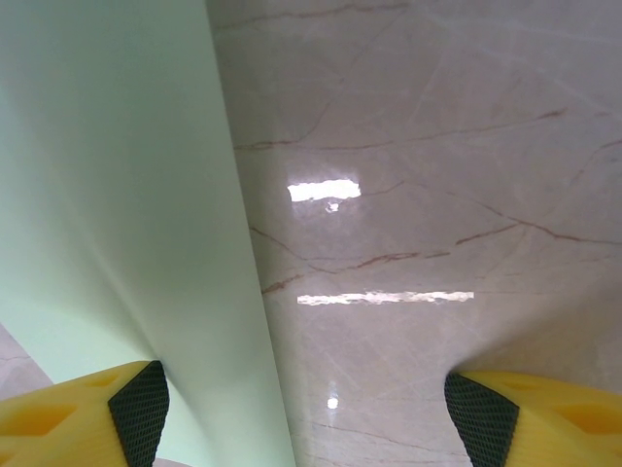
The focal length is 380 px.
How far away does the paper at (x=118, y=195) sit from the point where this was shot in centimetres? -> About 6.7 cm
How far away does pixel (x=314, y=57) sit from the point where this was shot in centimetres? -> About 4.9 cm
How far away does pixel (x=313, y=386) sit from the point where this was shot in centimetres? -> About 10.1 cm
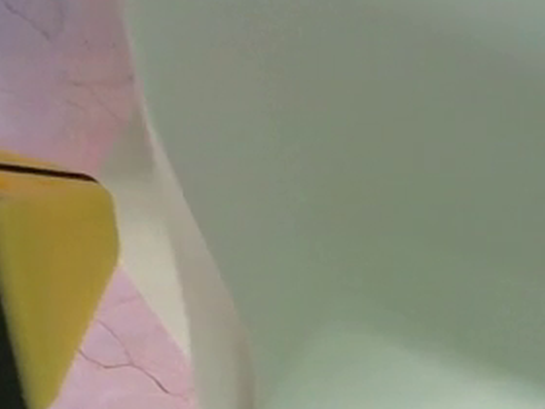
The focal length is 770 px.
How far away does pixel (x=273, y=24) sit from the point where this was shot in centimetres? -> About 13.7 cm
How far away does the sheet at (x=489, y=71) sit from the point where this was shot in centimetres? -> About 11.5 cm
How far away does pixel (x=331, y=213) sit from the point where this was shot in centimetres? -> About 13.5 cm
